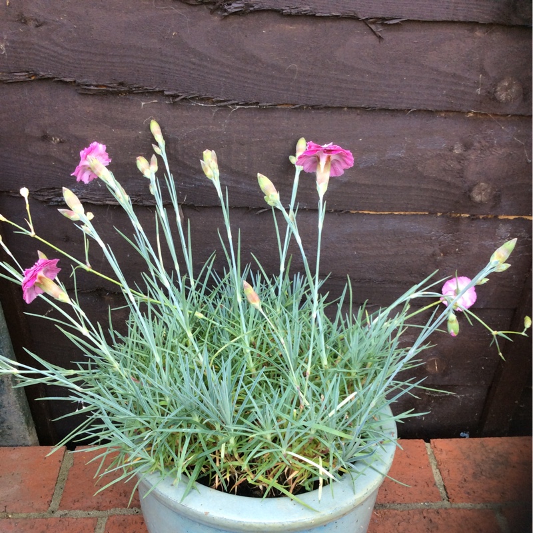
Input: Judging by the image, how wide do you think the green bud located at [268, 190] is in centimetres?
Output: Approximately 1.0cm.
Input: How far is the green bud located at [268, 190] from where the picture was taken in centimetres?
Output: Approximately 59.3cm.
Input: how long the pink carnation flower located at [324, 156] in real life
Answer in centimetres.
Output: Approximately 4.2cm.
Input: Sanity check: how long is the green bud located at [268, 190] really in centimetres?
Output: Approximately 2.8cm.
